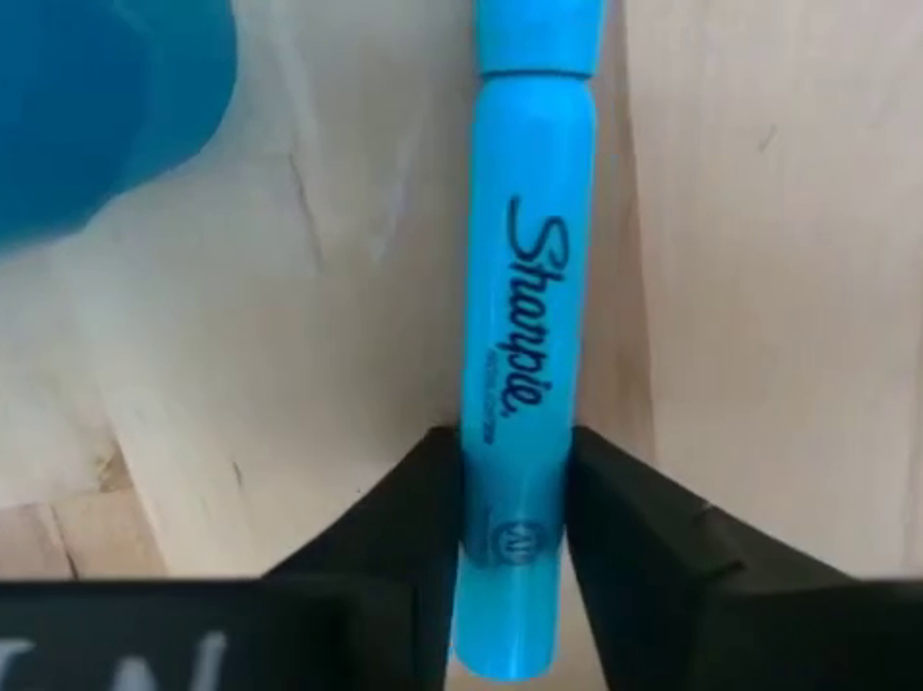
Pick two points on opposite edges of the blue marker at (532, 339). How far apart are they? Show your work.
True span ≈ 1.6 cm
Edges: (465, 337), (578, 341)
Span in the image = √((578 - 465)² + (341 - 337)²) = 113 px
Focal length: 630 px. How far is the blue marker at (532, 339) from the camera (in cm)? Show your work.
Distance = focal length × true span / span in the image = 630 × 1.6 / 113 = 8.9 cm
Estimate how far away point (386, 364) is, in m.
0.099
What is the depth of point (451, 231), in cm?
9.3
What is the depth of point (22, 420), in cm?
9.9
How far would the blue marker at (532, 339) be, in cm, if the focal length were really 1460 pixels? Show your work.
Distance = focal length × true span / span in the image = 1460 × 1.6 / 113 = 20.7 cm
